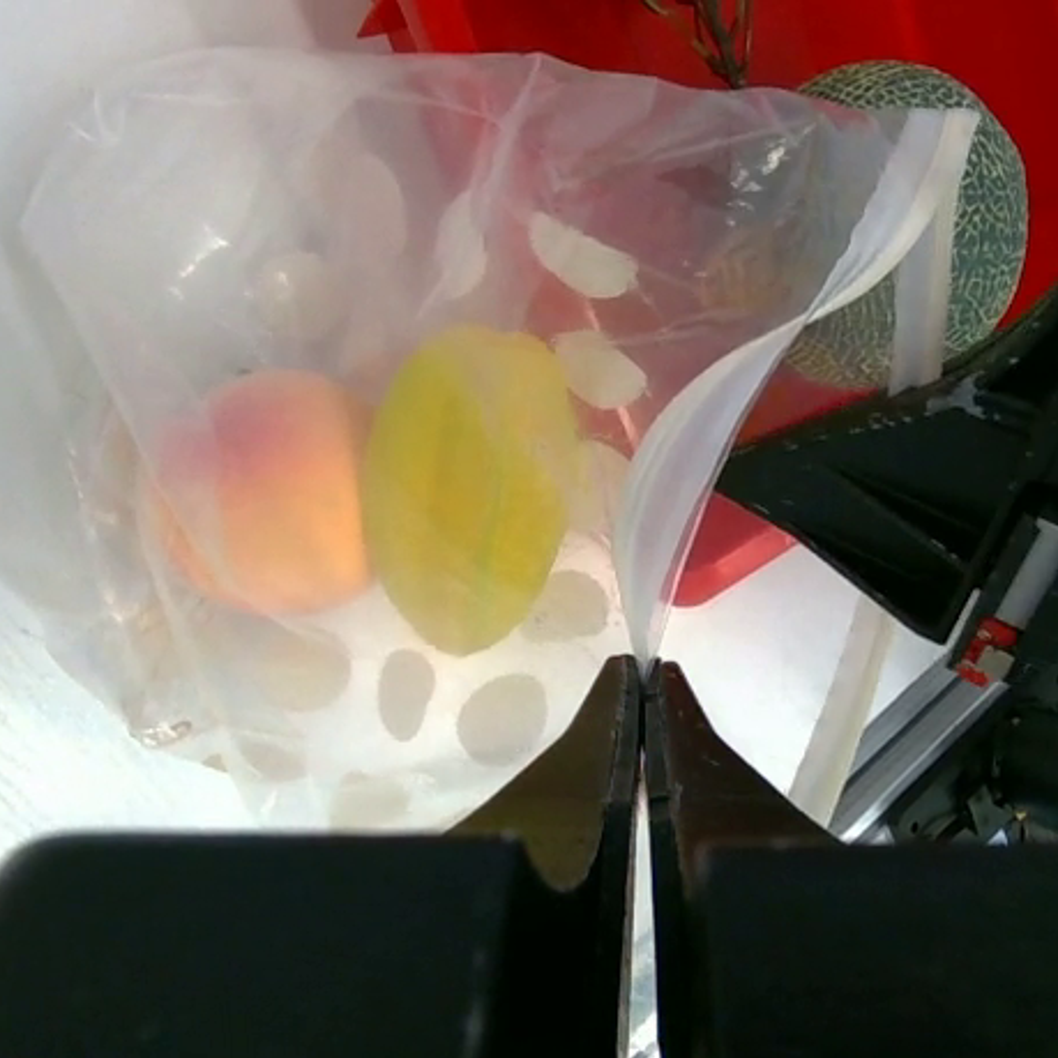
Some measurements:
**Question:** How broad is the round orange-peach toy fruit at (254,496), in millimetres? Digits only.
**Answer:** 67

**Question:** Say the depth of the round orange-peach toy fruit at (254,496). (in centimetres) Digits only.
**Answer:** 30.2

